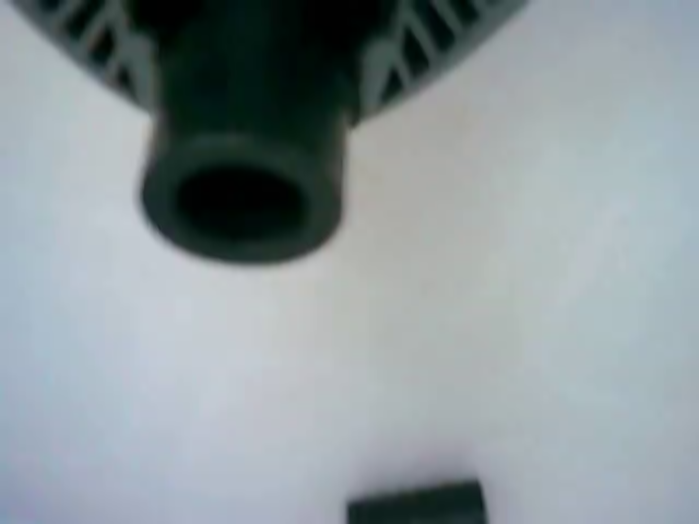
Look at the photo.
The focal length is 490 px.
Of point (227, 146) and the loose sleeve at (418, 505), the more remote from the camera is the loose sleeve at (418, 505).
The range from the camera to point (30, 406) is 22.9 centimetres.
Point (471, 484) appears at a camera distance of 21.3 centimetres.
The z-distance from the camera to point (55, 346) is 24.1 centimetres.
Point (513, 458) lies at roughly 21.8 centimetres from the camera.
